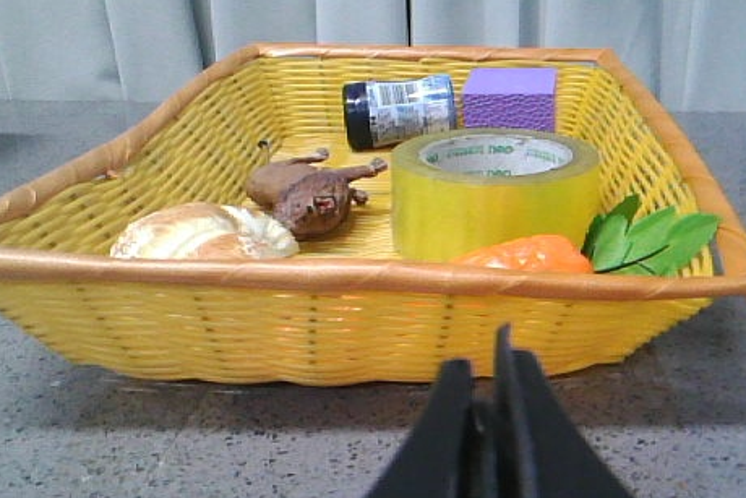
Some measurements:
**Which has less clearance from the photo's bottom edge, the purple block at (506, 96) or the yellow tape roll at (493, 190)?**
The yellow tape roll

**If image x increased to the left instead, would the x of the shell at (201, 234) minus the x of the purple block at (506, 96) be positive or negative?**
Positive

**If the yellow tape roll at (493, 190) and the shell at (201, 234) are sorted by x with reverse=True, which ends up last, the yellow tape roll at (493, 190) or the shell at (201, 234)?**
The shell

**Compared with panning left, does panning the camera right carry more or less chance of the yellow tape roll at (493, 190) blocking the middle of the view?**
More

